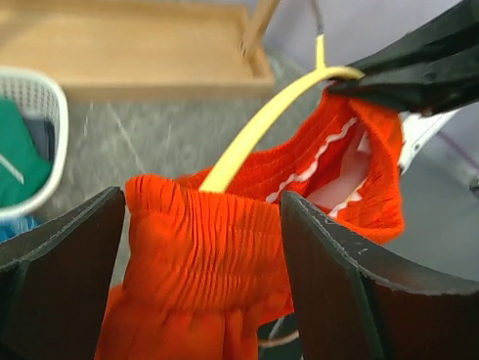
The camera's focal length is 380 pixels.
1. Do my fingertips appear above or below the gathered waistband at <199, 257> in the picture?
Above
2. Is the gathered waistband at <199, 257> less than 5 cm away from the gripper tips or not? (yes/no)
Yes
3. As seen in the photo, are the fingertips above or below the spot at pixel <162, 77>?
Below
